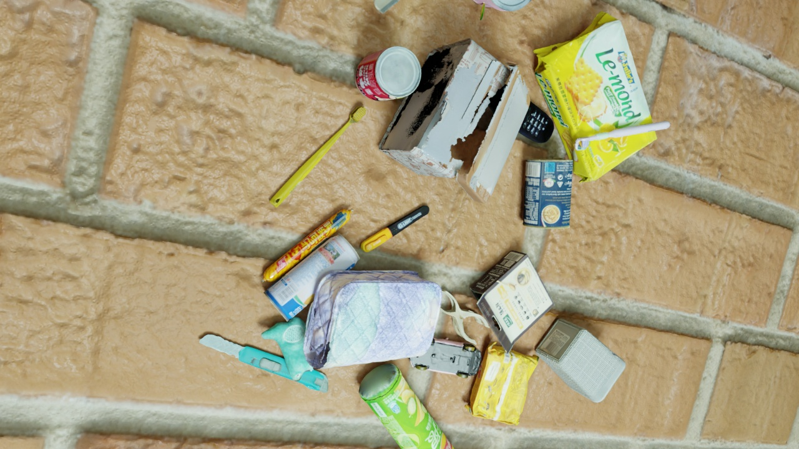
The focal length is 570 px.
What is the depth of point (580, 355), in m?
0.95
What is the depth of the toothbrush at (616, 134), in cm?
92.3
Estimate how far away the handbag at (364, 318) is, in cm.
82.1
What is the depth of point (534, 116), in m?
0.90
